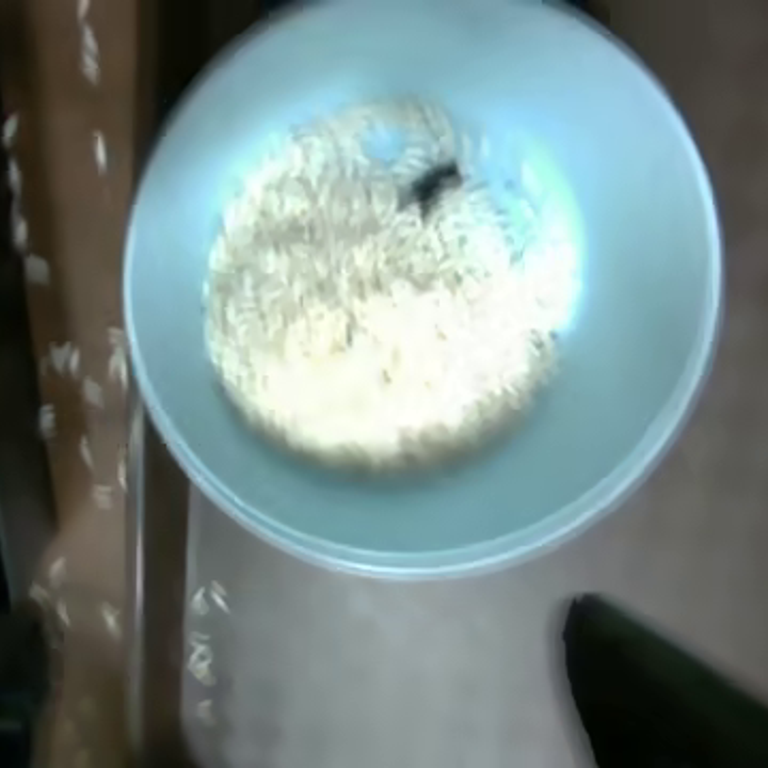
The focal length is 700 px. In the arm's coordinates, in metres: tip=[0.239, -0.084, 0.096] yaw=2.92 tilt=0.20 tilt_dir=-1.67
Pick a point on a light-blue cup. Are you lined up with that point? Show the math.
Light-blue cup: at (538, 82)
Going straight down, the gripper lands at: (313, 429)
Offset right in the picture ≈ 0.048 m
Offset up in the picture ≈ 0.082 m
Picture right, in the arm's axes = (cos(yaw), sin(yaw)) = (cos(2.92), sin(2.92)) = (-0.976, 0.220)
Picture up, in the arm's axes = (-sin(yaw), cos(yaw)) = (-0.220, -0.976)
Move = offset right * picture right + offset up * picture up = 0.048 * (-0.976, 0.220) + 0.082 * (-0.220, -0.976) = (-0.065, -0.069) m
Goal = tip + move = (0.239, -0.084) + (-0.065, -0.069) = (0.174, -0.153) m
Distance to move = sqrt((-0.065)^2 + (-0.069)^2) = 0.095 m
Lined up (within 0.02 m)? 0.095 >= 0.02, so no
